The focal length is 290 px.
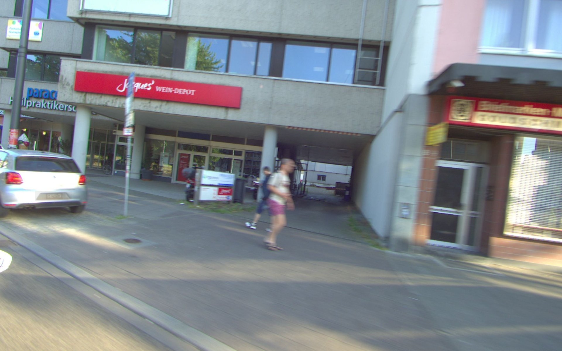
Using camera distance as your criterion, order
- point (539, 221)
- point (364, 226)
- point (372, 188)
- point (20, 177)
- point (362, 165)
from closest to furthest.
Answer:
point (20, 177), point (539, 221), point (364, 226), point (372, 188), point (362, 165)

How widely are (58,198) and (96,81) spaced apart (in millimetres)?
9148

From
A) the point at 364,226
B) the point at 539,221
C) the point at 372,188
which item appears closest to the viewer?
the point at 539,221

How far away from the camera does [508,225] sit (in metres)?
6.37

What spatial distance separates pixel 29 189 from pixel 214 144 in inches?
522

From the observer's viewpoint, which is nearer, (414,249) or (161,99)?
(414,249)

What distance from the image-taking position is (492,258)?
6564mm

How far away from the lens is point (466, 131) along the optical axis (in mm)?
6753

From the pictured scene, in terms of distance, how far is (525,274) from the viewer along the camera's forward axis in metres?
6.05

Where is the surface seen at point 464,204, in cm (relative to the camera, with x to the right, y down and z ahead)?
(455, 51, 718)

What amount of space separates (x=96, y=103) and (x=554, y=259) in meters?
17.2

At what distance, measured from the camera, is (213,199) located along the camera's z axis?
1055 centimetres

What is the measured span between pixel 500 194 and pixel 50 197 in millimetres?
10118

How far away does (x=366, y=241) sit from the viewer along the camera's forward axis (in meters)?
7.49

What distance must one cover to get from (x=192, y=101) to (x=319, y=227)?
321 inches

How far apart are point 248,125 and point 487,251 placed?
34.3ft

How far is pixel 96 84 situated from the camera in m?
13.4

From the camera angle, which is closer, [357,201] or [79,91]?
[79,91]

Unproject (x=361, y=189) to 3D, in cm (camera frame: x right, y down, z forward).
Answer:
(442, 33, 1624)

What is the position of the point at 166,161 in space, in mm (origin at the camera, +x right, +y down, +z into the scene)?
(-7892, -1406, 19733)

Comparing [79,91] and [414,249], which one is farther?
[79,91]

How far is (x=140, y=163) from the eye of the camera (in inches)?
756

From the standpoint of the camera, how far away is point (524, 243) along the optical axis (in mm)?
6487
